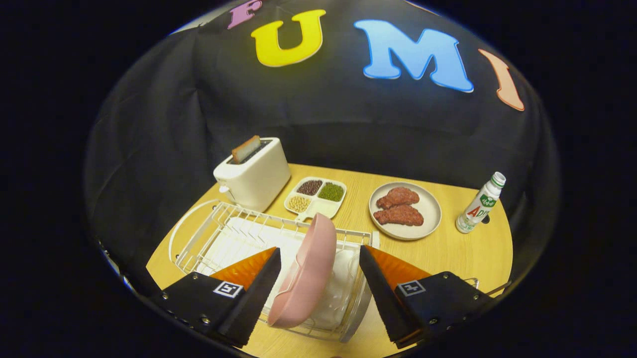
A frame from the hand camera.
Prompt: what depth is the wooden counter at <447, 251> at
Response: 28.1 cm

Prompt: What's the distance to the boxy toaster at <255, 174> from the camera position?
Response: 39.9 cm

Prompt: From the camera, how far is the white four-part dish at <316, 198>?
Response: 47.3 cm

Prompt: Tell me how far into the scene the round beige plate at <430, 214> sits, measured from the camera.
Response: 38.0 cm

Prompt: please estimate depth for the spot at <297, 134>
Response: 61.8 cm

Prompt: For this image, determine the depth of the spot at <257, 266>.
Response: 10.2 cm

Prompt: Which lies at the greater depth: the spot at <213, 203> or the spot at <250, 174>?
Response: the spot at <213, 203>

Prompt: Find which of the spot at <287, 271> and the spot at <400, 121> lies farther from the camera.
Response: the spot at <400, 121>

